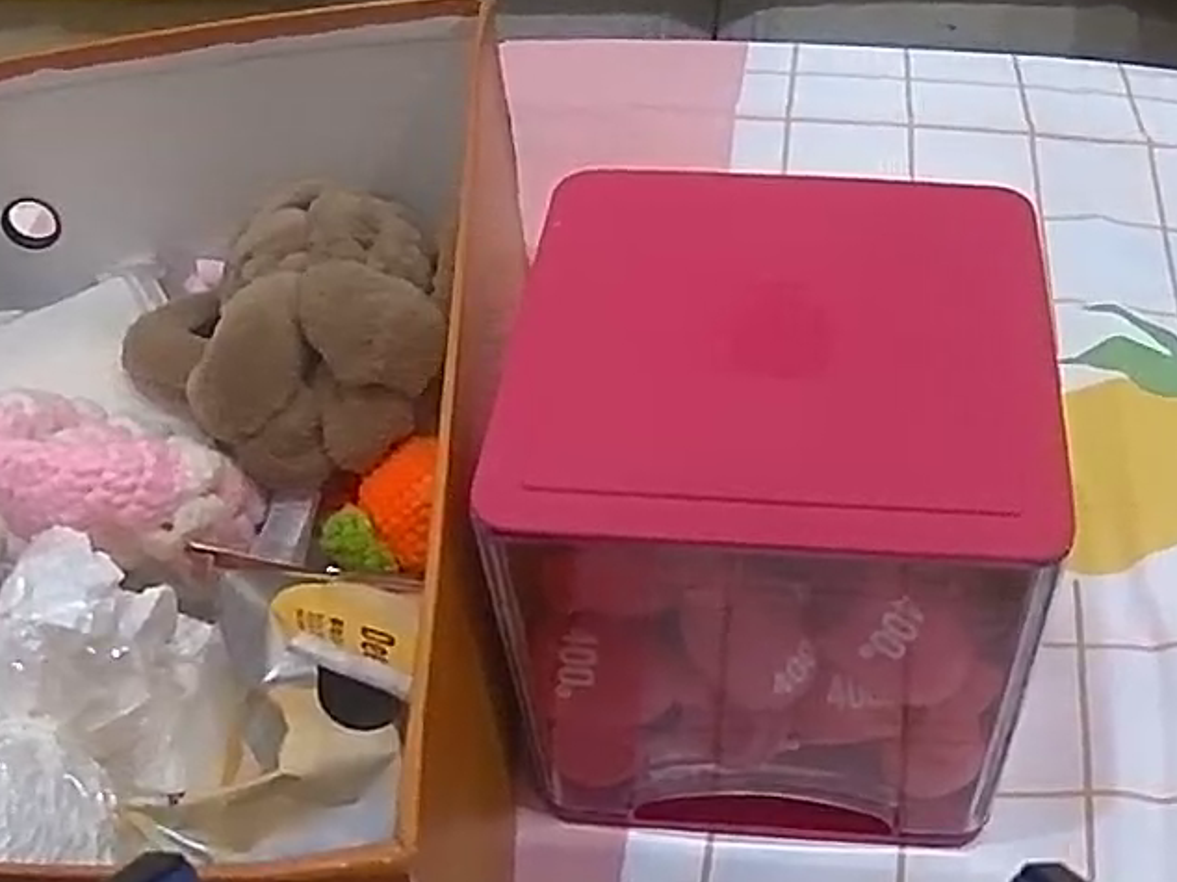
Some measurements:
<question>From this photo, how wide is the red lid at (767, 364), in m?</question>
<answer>0.119m.</answer>
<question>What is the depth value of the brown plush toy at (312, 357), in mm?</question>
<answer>372mm.</answer>
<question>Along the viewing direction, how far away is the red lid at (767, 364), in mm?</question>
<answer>292mm.</answer>
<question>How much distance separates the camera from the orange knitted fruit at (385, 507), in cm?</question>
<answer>37.2cm.</answer>
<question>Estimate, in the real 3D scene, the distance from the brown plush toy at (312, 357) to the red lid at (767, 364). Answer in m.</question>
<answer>0.140m.</answer>
